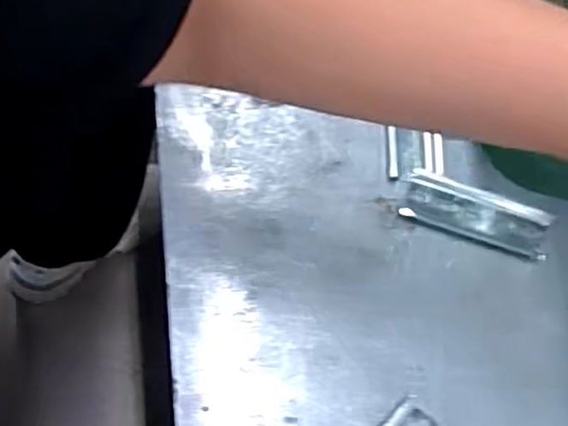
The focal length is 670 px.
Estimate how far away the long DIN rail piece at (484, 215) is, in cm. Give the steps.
Opposite edges: (401, 190), (546, 239)
Physical span ≈ 10.7 cm
Apparent span = √((546 − 401)² + (239 − 190)²) = 153 px
Depth = focal length × physical span ÷ apparent span = 670 × 10.7 ÷ 153 = 46.9 cm
